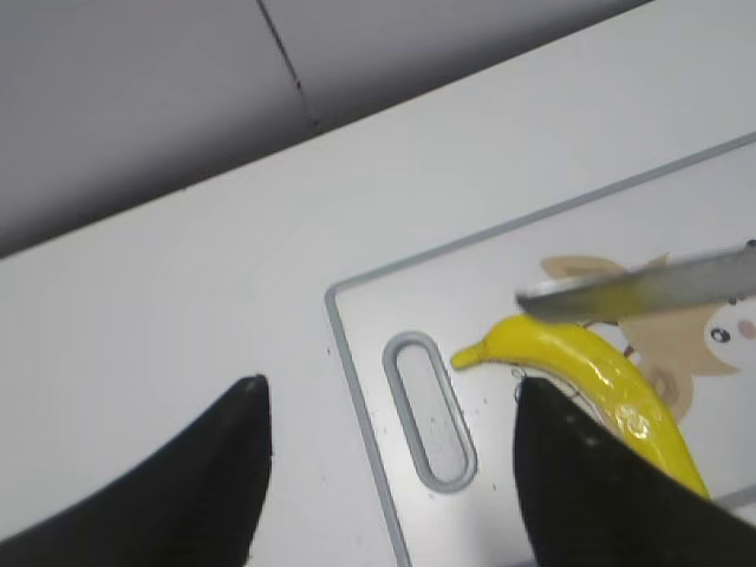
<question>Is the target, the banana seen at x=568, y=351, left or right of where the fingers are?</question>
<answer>Right.</answer>
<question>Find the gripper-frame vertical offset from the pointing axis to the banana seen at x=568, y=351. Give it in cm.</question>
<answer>11.3 cm down.</answer>
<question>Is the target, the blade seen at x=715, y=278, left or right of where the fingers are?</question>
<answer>Right.</answer>
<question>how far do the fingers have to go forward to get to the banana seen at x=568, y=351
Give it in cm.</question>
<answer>22.7 cm.</answer>
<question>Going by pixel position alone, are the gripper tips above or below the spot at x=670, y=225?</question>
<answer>Below.</answer>
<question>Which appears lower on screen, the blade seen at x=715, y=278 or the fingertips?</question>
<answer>The fingertips.</answer>
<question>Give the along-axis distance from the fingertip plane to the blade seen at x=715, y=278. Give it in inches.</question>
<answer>10.8 in.</answer>
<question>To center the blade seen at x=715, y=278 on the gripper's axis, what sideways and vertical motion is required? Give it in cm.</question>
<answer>22.8 cm right and 8.2 cm down.</answer>
